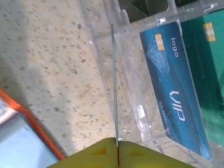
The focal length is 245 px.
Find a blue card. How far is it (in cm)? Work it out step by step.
Pixel: (174, 88)
Opposite edges: (159, 26), (188, 148)
Span in pixels = √((188 - 159)² + (148 - 26)²) = 125 px
True span ≈ 8.5 cm
Distance from the camera = focal length × true span / span in pixels = 245 × 8.5 / 125 = 16.7 cm
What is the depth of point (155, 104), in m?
0.217
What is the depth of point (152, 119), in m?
0.218
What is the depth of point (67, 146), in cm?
21.6
